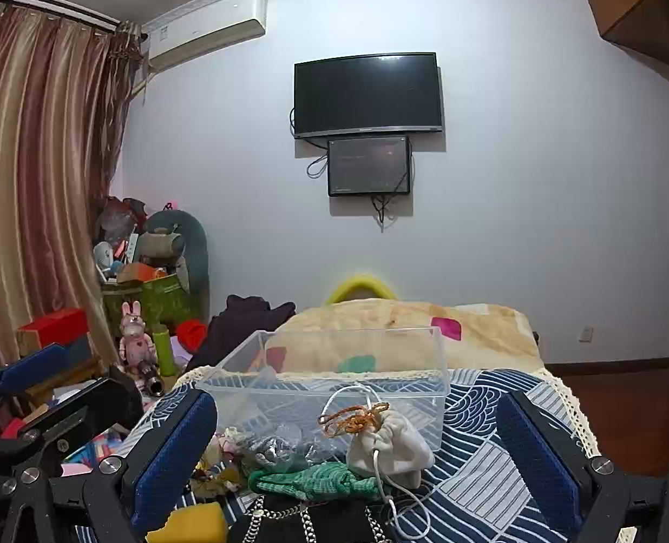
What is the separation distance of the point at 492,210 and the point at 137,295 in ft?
5.942

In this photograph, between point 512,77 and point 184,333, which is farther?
point 512,77

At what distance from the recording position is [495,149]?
1436mm

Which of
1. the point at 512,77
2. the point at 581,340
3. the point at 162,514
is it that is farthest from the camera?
the point at 581,340

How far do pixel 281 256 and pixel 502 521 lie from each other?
1.685 meters

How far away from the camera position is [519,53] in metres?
1.296

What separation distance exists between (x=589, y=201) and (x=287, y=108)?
5.460 feet

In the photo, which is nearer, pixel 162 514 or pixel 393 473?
pixel 162 514

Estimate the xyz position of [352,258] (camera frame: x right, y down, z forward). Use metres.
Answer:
(0.092, -0.065, 1.705)

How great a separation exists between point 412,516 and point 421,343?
0.238 m

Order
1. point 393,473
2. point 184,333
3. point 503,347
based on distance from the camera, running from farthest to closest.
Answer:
1. point 184,333
2. point 503,347
3. point 393,473

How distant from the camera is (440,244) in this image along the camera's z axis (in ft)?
5.202

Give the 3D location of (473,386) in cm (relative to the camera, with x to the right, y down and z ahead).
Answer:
(16.8, 13.8, 36.3)

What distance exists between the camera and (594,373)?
1.451m

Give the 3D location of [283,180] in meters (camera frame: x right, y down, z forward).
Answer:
(-0.272, -0.483, 1.715)

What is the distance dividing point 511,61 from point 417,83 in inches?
21.99

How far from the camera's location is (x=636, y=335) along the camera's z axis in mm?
1361

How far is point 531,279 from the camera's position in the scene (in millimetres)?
1498

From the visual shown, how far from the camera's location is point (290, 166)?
5.559 ft

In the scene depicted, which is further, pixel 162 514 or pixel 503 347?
pixel 503 347

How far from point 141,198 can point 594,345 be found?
9.686 ft

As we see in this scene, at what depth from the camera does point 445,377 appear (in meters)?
0.287

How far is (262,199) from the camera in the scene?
1759 mm
